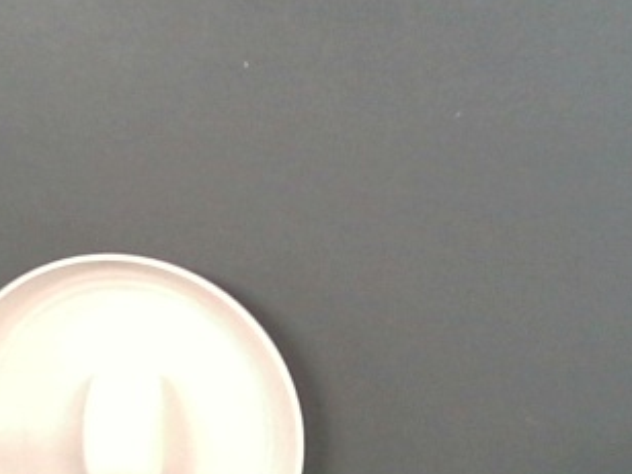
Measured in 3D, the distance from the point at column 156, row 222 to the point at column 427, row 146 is 14 centimetres.
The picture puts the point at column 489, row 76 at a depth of 41 centimetres.
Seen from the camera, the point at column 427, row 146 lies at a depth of 41 centimetres.
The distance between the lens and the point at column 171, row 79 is 41 centimetres.
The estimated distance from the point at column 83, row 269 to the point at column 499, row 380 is 22 centimetres.
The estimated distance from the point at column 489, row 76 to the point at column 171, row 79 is 16 centimetres.
